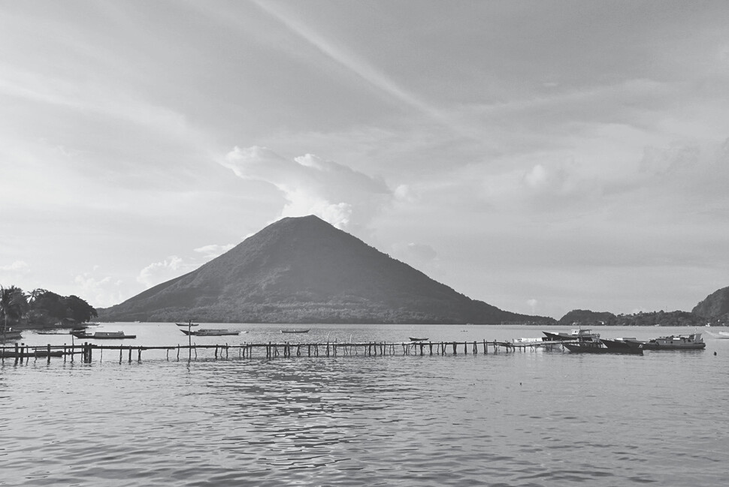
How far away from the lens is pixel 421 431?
3112 centimetres

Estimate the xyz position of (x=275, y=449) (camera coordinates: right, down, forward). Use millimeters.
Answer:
(-3968, 9176, 26828)

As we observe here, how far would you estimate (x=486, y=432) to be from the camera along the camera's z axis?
31062 mm

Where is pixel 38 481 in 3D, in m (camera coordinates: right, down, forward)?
(-11.77, 8.61, 21.75)

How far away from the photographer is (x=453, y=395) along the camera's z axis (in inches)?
1769

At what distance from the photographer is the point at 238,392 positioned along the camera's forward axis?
4612 cm

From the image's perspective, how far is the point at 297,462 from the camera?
80.7ft

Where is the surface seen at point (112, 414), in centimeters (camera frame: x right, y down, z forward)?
(-1493, 1015, 3566)

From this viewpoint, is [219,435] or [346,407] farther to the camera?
[346,407]

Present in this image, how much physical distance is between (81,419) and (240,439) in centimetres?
1148

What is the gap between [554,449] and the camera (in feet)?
89.6

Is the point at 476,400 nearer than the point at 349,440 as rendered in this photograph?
No

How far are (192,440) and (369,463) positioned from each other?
357 inches

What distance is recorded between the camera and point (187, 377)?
58219mm

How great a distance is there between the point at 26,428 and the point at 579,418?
30.5 metres

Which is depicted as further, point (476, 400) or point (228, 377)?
point (228, 377)

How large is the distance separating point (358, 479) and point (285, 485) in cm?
275

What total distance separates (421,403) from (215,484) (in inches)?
851

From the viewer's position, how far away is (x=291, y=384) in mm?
52625

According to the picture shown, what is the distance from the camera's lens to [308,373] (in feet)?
210

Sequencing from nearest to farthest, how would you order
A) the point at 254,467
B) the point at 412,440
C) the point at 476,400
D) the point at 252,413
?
the point at 254,467
the point at 412,440
the point at 252,413
the point at 476,400

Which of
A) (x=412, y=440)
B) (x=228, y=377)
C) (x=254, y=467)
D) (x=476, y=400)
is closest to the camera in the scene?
(x=254, y=467)

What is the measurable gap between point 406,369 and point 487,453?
143ft
